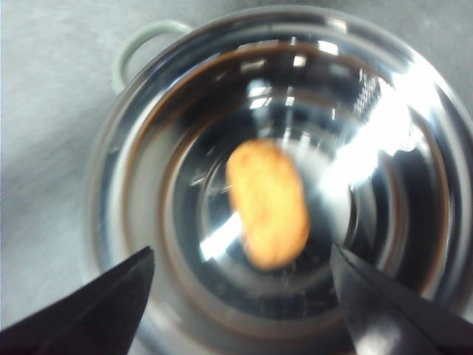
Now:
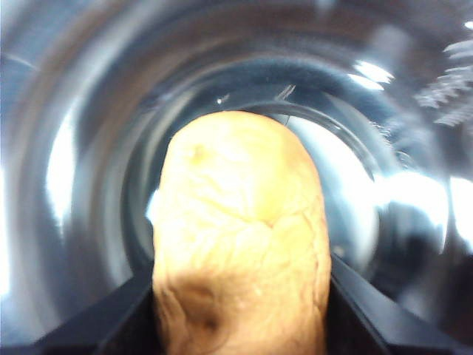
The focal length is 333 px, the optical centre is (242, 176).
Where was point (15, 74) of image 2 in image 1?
[121, 133]
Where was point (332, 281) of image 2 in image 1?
on the gripper
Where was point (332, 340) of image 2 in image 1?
on the gripper
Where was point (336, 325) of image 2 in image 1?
on the gripper
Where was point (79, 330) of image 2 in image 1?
on the gripper
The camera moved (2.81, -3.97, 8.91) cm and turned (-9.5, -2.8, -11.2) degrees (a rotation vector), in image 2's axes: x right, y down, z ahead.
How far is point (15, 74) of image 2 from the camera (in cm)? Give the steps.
Match in image 1: (121, 133)
Lens distortion: small
Corrected for the turn = (121, 133) rotated by (9.5, 2.8, 11.2) degrees = (151, 54)
Shift in x = 151 - 15 = 136 px
Pixels from centre = 151 - 242 = -91 px
Depth = (focal length × move right - pixels from centre × move ahead) / shift = (333 × 2.81 - (-91) × 8.91) / 136 = (935.73 - (-810.81)) / 136 = 1746.54 / 136 = 12.8 cm
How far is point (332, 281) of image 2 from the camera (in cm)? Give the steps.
Match in image 1: it moves with the camera, so can't triangulate
Depth ≈ 9.6 cm
